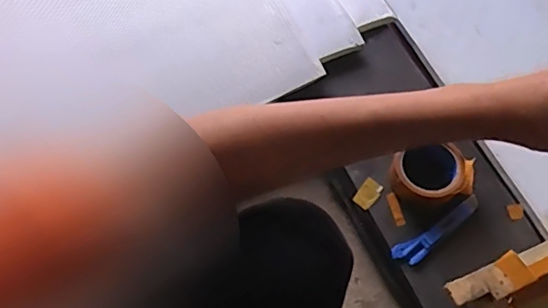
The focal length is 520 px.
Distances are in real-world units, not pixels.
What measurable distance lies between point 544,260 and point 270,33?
0.501m

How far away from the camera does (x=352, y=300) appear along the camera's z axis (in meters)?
0.734

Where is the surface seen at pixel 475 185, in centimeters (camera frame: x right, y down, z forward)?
(28.5, 4.5, 73.8)

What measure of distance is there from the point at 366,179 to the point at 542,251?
0.790ft

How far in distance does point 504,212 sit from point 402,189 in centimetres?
14.2

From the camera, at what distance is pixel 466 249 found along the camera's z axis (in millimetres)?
695

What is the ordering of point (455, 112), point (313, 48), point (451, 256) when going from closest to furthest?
point (455, 112)
point (451, 256)
point (313, 48)

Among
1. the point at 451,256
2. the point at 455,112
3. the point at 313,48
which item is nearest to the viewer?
the point at 455,112

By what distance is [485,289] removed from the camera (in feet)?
2.047

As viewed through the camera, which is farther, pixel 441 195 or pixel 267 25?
pixel 267 25

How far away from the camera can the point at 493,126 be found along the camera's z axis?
0.325 metres

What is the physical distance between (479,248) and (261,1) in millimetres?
489

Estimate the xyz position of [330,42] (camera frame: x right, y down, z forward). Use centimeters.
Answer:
(8.9, -17.4, 81.5)

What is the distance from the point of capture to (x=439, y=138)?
1.110 feet

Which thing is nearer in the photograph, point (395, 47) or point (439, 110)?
point (439, 110)

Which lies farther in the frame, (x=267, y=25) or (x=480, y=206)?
(x=267, y=25)

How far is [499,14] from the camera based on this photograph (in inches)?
34.47

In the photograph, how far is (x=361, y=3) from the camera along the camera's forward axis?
0.858 metres

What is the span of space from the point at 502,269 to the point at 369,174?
22.0cm

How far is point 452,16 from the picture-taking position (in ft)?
2.904

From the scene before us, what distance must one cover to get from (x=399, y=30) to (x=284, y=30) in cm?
19.9

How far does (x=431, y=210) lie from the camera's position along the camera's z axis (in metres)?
0.719

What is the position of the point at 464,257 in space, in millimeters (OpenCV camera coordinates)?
(253, 137, 690)
